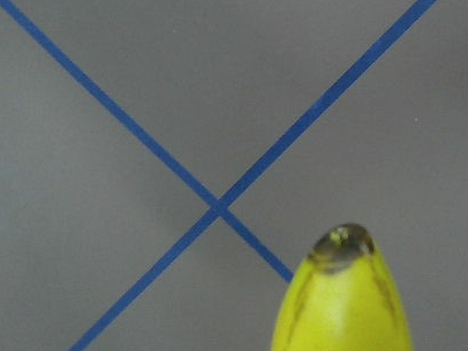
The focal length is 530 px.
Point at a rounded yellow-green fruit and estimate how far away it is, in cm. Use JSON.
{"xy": [342, 346], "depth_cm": 11.8}
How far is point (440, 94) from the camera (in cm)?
39.0
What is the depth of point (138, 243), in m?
0.471
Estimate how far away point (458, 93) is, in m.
0.387
